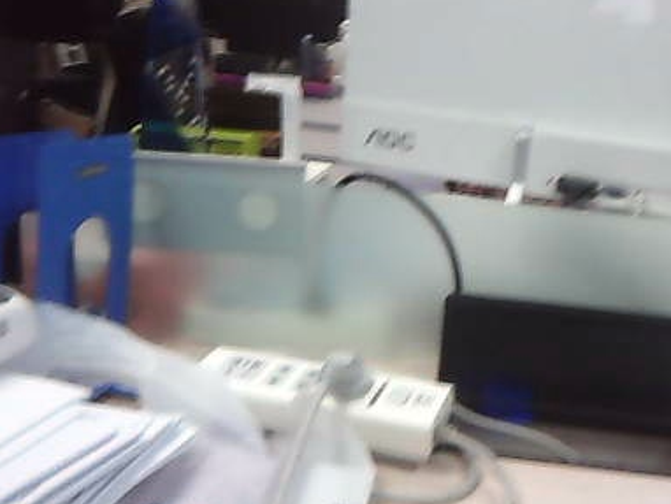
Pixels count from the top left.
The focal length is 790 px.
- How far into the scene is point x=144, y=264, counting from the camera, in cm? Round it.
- 77 centimetres
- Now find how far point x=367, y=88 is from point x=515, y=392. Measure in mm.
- 415 millimetres
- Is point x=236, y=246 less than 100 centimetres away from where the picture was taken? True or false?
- true
